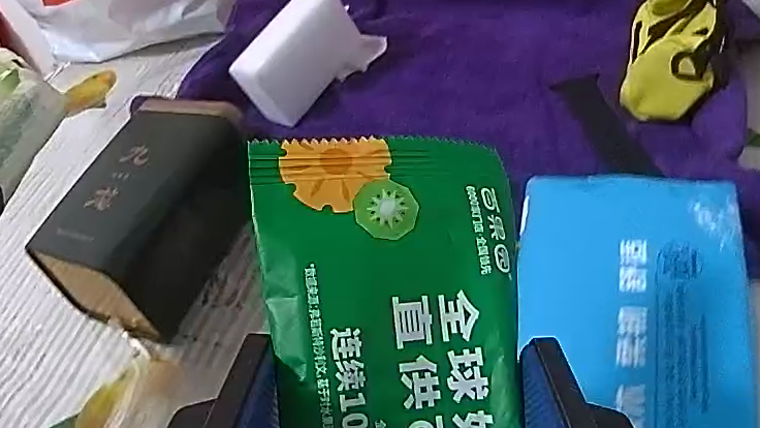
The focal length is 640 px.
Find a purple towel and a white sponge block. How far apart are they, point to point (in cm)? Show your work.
Purple towel: pixel (493, 67), depth ≈ 40.8 cm
White sponge block: pixel (302, 62), depth ≈ 39.2 cm
Gap in the image plane ≈ 12.2 cm
Depth gap = 40.8 - 39.2 = 1.6 cm
Distance = √(gap in the image plane² + depth gap²) = √(12.2² + 1.6²) = 12.3 cm
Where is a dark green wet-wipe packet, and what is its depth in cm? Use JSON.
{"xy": [420, 419], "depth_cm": 11.1}
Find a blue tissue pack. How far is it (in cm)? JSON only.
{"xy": [647, 315], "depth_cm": 19.5}
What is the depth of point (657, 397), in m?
0.174
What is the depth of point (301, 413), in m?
0.109
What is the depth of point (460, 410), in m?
0.113
